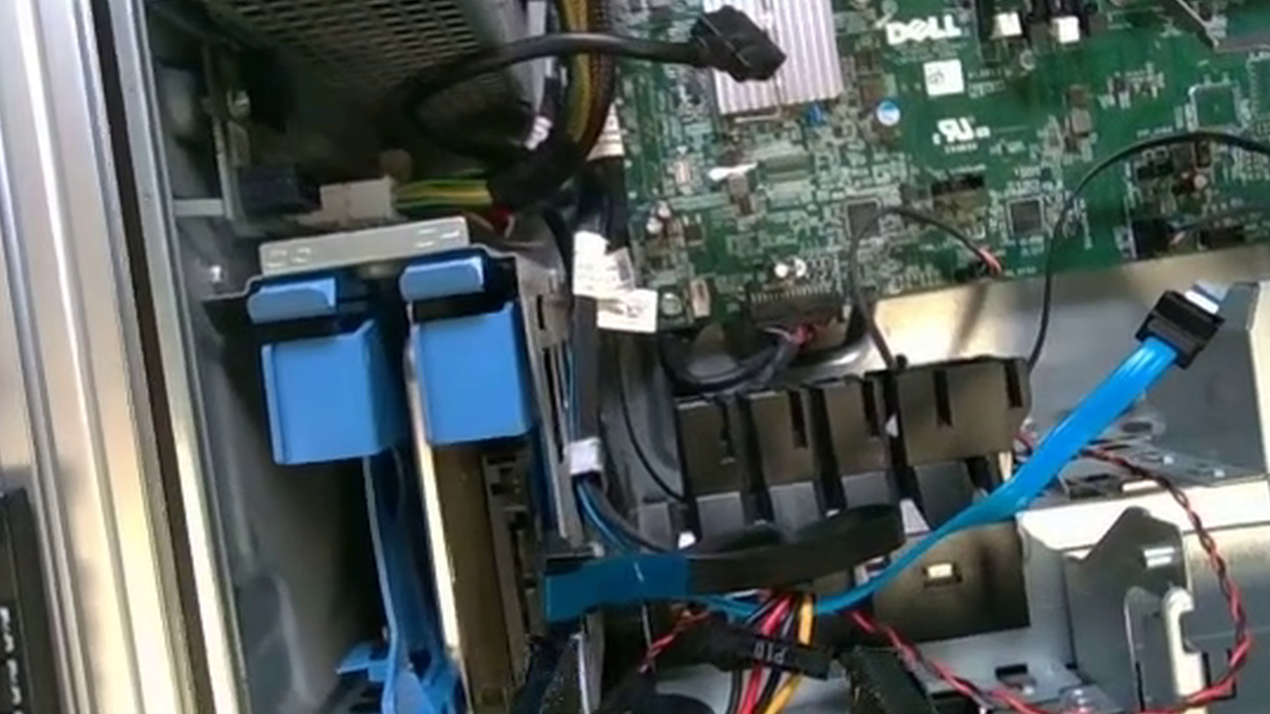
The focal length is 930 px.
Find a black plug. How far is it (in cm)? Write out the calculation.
Pixel: (736, 48)
Endpoints: (700, 20), (768, 79)
Size in pixels = √((768 − 700)² + (79 − 20)²) = 90 px
Actual size ≈ 2.5 cm
Depth = focal length × actual size / size in pixels = 930 × 2.5 / 90 = 25.8 cm
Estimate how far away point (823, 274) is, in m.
0.335
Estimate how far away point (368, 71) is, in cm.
25.4
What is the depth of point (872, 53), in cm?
33.3
